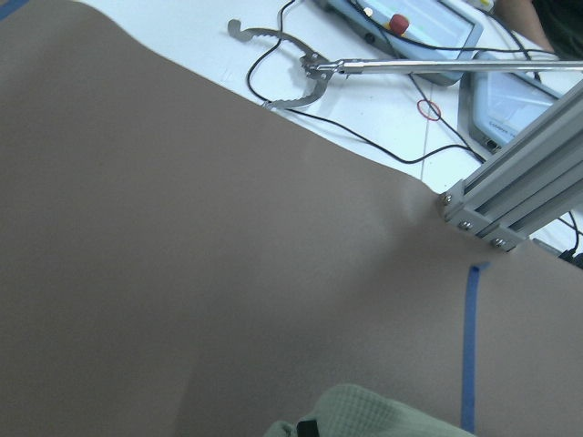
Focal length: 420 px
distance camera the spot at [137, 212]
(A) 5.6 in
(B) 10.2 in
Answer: (B) 10.2 in
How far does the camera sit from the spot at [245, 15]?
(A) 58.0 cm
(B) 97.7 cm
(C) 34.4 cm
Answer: (A) 58.0 cm
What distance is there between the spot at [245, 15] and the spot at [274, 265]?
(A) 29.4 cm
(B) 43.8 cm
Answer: (B) 43.8 cm
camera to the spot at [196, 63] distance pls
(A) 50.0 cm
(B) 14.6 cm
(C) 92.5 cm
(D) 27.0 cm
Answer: (A) 50.0 cm
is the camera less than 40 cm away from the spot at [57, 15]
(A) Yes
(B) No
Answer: (A) Yes
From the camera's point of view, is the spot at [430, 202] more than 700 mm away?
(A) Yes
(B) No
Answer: (B) No
